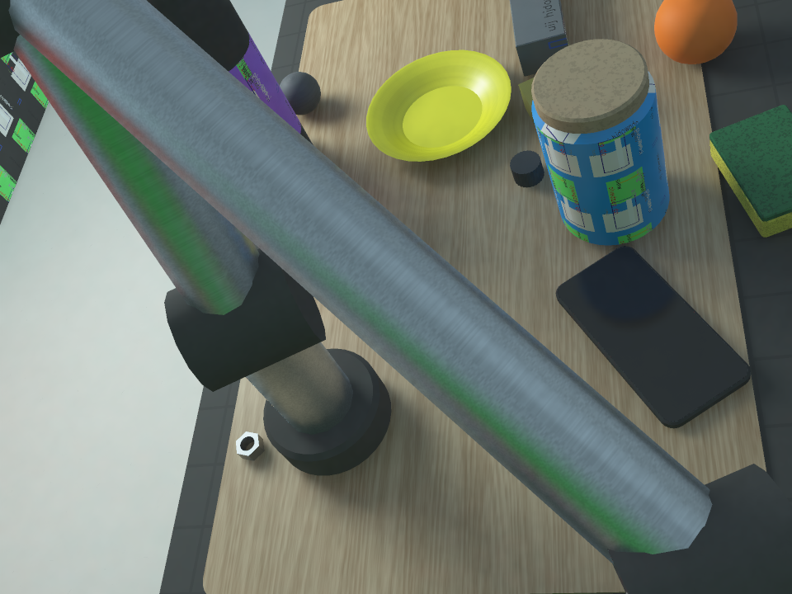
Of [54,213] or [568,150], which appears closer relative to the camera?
[568,150]

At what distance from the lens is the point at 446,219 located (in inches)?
31.35

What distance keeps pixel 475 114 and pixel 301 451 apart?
366 mm

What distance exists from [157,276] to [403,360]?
1.58 metres

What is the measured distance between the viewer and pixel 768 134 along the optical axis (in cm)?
70.3

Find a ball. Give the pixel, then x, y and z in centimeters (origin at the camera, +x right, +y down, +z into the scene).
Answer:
(301,91), at (-9.3, -20.3, 90.1)

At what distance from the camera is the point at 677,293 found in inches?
26.59

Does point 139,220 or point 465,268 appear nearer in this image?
point 139,220

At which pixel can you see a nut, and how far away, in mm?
(246,441), 729 mm

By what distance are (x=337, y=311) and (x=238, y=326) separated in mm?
148

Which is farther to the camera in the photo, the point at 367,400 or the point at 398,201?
the point at 398,201

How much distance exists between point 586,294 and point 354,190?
0.32m

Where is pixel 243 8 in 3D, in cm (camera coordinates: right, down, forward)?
(-39.5, -74.8, 236.5)

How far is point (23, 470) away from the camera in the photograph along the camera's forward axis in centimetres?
174.3

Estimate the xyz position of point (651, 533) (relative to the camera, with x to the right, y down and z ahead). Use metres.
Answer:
(0.111, 0.103, 0.397)

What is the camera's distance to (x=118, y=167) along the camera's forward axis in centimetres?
50.5

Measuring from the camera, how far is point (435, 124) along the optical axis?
860mm

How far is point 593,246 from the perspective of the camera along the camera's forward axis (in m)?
0.73

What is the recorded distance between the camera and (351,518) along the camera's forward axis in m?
0.67
